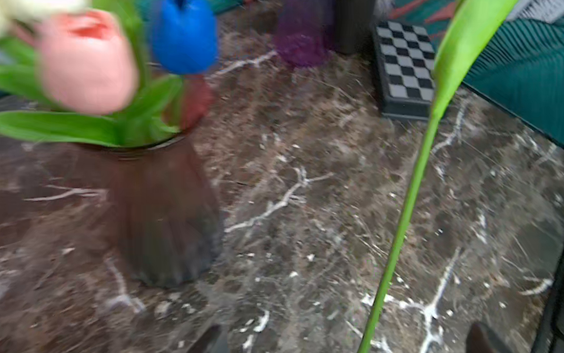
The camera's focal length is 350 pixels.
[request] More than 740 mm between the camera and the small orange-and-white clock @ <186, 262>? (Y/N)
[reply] Can't see any small orange-and-white clock
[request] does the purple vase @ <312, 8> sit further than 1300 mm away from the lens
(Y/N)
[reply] N
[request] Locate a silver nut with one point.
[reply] Not found
